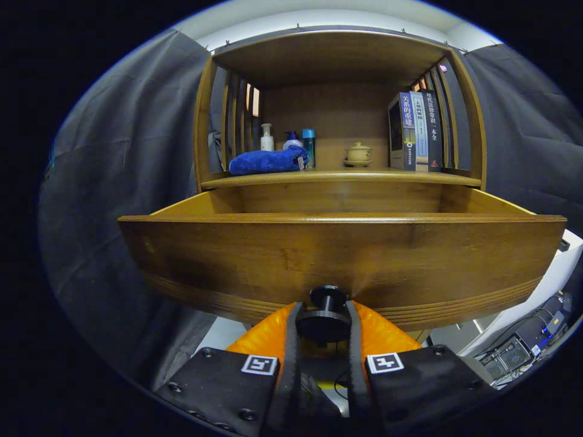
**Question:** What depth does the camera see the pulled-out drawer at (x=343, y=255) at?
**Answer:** About 136mm

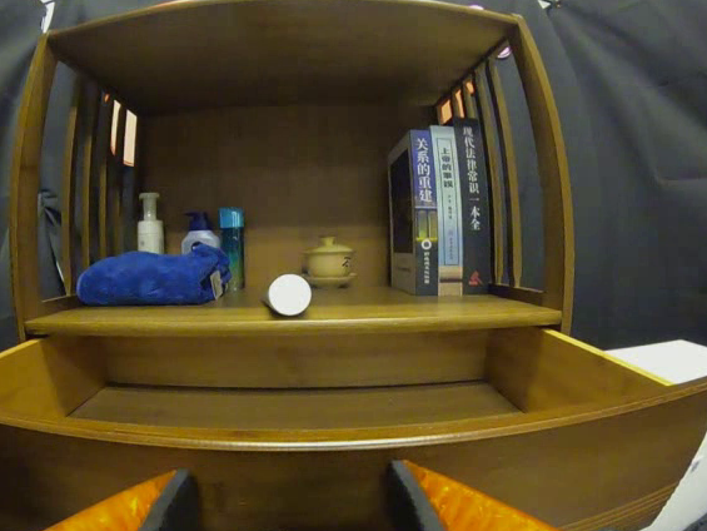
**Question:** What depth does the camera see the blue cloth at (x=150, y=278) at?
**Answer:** About 434mm

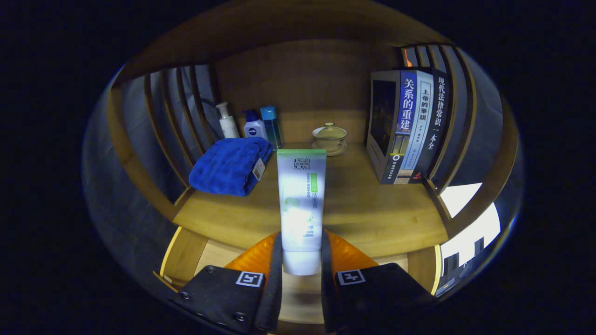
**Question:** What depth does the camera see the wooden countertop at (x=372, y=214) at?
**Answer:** About 232mm

